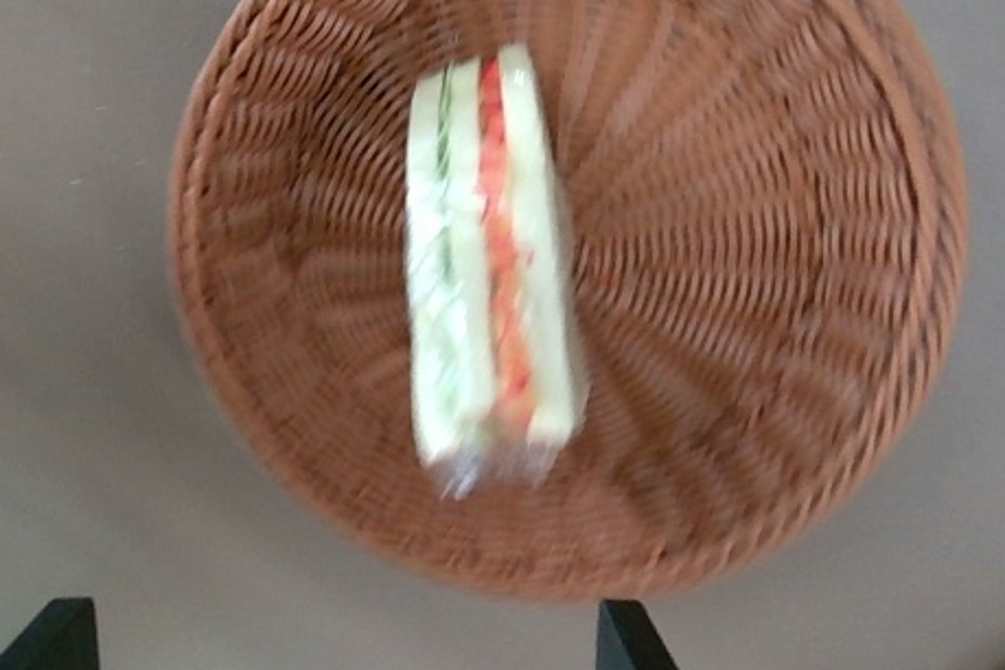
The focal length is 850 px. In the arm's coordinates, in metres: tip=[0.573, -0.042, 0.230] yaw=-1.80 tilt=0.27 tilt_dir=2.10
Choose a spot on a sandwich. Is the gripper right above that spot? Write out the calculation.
Sandwich: at (489, 296)
Going straight down, the gripper lands at: (450, 380)
Error right in the picture ≈ 0.010 m
Error up in the picture ≈ 0.024 m
Picture right, in the arm's axes = (cos(yaw), sin(yaw)) = (cos(-1.80), sin(-1.80)) = (-0.227, -0.974)
Picture up, in the arm's axes = (-sin(yaw), cos(yaw)) = (0.974, -0.227)
Move = error right × picture right + error up × picture up = 0.010 × (-0.227, -0.974) + 0.024 × (0.974, -0.227) = (0.021, -0.015) m
Target = tip + move = (0.573, -0.042) + (0.021, -0.015) = (0.594, -0.057) m
Distance to move = √(0.021² + (-0.015)²) = 0.026 m
Lined up (within 0.02 m)? 0.026 ≥ 0.02, so no
